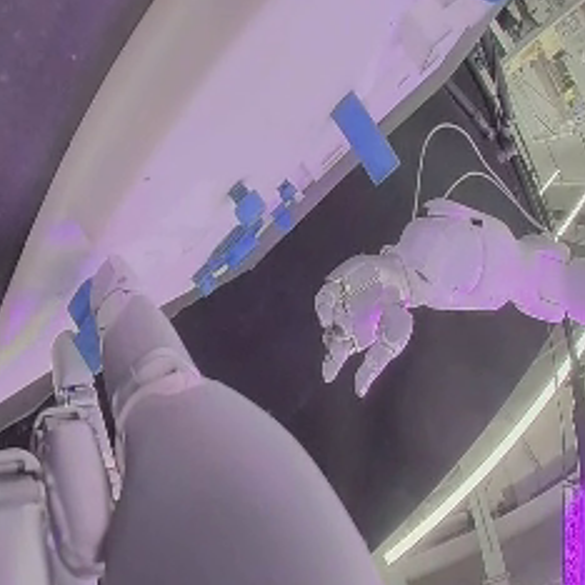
I'd like to know which is nearer the camera: pixel 41,93 or pixel 446,563. pixel 41,93
I'd like to know which is nearer the camera: pixel 358,118 or pixel 8,258. pixel 8,258
How far from pixel 68,126 is pixel 358,118? Measure in centimeters. Roughly is fine. Don't use digits. fourteen centimetres
For this image, determine the depth of pixel 68,126. Measure in centimeters. Roughly is fine. Don't use digits. six centimetres
Say the depth of pixel 46,123. Measure in centimeters. Roughly is fine. Don't use digits. six centimetres
I need the actual distance from pixel 56,126 to pixel 446,563, not the on-screen one. Measure in centimeters. Roughly is fine. Don't use digits. three hundred forty-four centimetres
